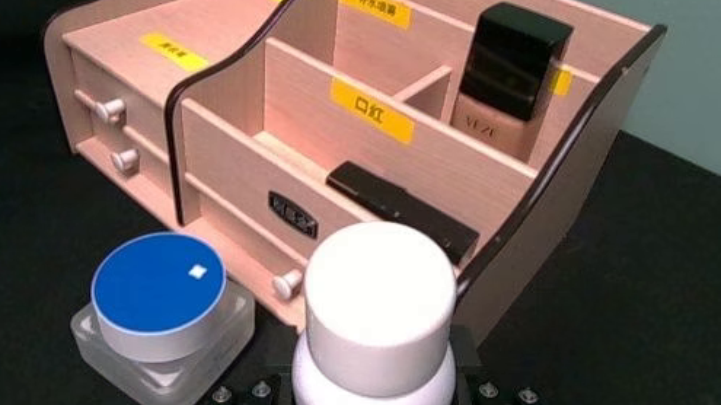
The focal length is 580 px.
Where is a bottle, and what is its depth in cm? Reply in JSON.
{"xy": [372, 360], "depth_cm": 11.6}
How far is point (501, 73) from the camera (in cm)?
25.6
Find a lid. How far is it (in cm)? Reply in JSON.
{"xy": [379, 281], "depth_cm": 12.4}
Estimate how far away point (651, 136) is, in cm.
46.5
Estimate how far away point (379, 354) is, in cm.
11.5
